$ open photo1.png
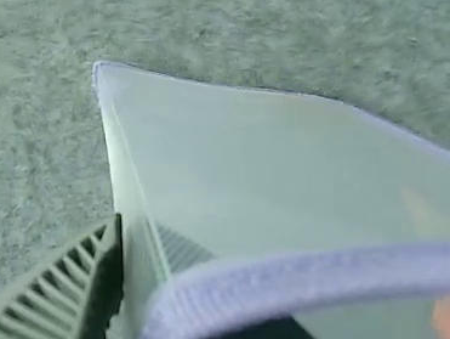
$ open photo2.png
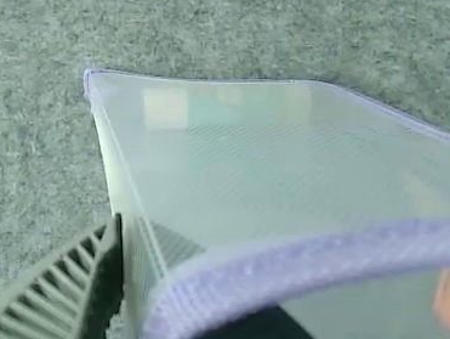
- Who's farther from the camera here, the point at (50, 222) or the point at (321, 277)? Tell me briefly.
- The point at (50, 222) is further away.
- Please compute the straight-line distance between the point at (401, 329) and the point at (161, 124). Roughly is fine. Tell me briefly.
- Somewhere around 133 mm.
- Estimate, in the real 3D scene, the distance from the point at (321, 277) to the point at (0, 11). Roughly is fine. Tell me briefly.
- Approximately 271 mm.
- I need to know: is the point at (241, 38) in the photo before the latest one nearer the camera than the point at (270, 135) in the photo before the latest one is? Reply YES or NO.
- NO
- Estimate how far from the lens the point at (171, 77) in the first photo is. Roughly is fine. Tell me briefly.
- Close to 310 mm.
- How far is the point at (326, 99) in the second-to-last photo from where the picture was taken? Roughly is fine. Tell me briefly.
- I'd say 312 mm.
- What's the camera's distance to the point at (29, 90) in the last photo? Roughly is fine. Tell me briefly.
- Somewhere near 290 mm.
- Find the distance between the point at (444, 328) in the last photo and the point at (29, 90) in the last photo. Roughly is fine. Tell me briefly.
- Just about 230 mm.
